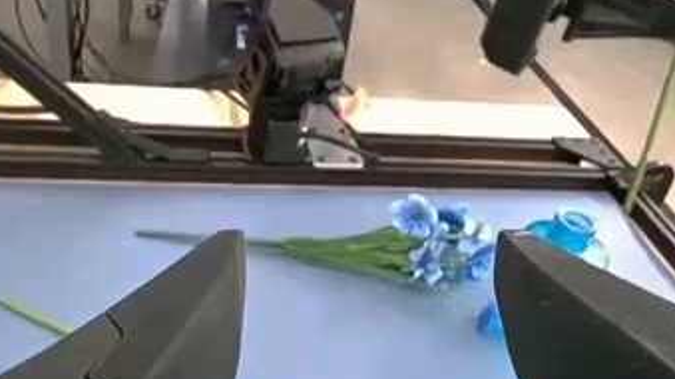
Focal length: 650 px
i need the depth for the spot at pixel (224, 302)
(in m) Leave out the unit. 0.086
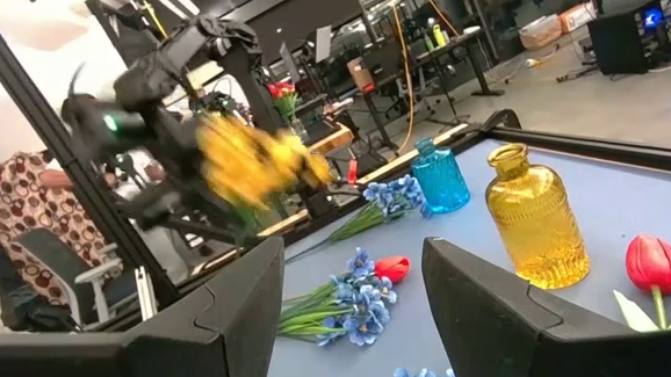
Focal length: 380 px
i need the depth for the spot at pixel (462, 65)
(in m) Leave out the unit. 4.631
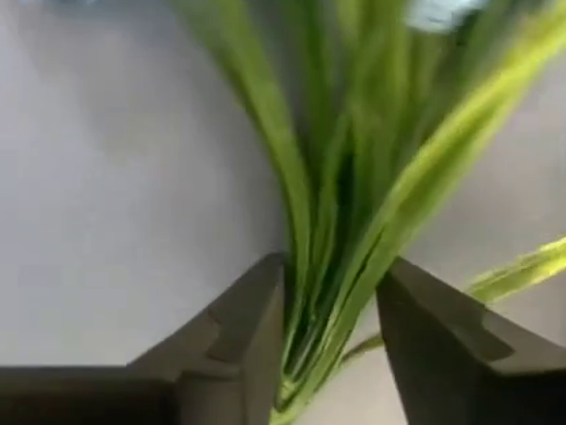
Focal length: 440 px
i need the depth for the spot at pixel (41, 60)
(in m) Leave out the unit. 0.105
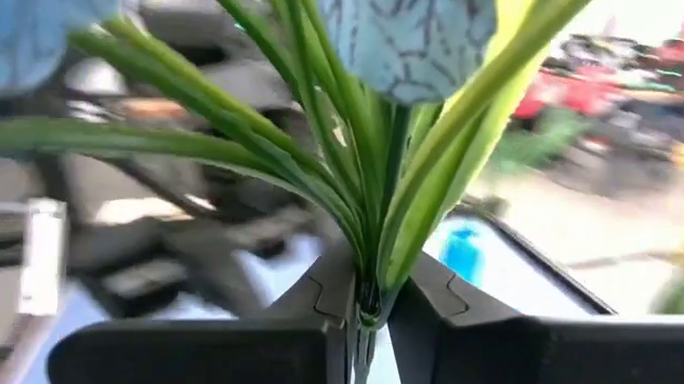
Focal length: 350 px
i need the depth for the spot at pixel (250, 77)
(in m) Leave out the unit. 0.176
